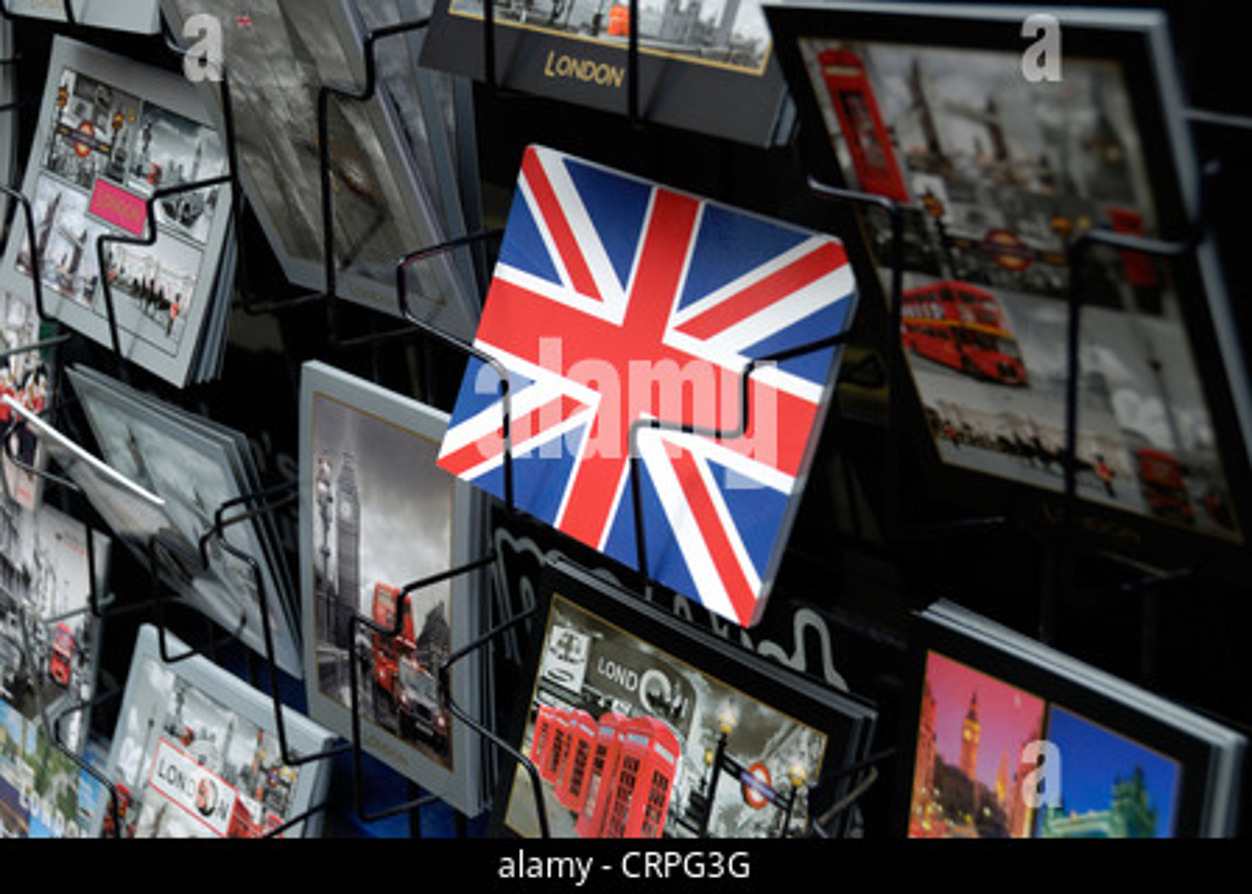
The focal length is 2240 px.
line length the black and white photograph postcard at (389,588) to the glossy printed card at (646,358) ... 21.6 cm
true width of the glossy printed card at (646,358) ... 14.5 cm
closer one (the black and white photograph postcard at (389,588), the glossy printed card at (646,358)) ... the glossy printed card
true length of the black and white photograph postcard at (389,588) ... 17.0 cm
